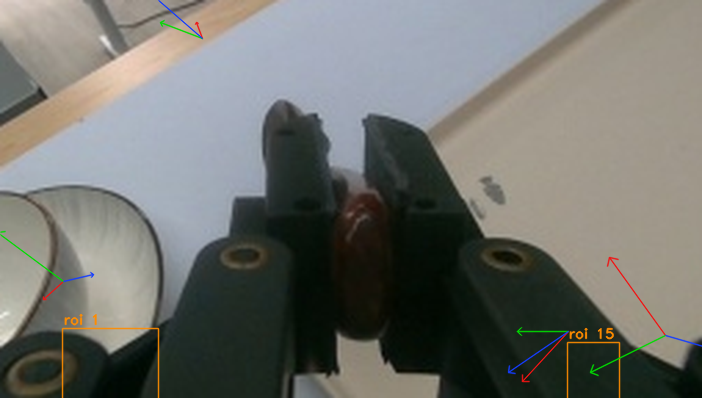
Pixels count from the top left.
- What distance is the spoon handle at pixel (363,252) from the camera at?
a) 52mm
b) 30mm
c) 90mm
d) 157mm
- c)
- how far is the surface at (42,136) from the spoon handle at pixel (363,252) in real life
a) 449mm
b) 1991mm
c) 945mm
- a)
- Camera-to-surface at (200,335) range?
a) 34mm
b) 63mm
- b)
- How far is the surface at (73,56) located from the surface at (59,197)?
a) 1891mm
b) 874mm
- a)
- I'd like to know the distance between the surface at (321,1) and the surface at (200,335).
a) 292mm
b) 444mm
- b)
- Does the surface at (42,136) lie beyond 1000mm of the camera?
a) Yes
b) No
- b)
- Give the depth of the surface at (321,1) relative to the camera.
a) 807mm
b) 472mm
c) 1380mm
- b)
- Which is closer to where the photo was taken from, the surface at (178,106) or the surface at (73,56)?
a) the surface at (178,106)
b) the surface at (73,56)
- a)
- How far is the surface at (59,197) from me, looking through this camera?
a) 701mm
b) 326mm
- b)
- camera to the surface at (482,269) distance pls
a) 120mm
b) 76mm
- b)
